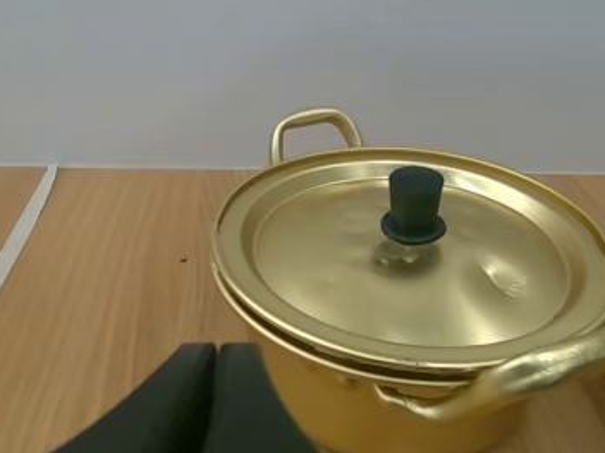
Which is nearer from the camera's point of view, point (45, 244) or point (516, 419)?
point (516, 419)

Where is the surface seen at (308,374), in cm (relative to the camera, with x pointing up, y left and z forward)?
(-5.5, -0.2, 25.2)

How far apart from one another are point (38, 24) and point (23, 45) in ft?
0.062

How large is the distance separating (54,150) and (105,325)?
19.0 cm

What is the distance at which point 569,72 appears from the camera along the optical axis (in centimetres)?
46.7

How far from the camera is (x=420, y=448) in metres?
0.264

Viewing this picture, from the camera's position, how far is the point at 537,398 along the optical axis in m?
0.316

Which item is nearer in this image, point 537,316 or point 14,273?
point 537,316

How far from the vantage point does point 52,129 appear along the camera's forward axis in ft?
1.555

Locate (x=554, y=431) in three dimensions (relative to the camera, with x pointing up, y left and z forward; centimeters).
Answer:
(-9.0, -11.0, 29.9)

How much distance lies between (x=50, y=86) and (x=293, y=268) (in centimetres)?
27.4

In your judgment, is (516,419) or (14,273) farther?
(14,273)

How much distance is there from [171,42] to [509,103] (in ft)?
0.790

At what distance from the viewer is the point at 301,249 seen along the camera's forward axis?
0.934 feet

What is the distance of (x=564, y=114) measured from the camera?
0.484m

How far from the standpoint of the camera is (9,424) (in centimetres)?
29.0

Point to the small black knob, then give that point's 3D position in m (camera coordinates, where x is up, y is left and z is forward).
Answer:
(413,206), at (0.008, -0.045, 0.276)

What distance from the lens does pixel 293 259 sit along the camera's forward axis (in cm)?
28.0
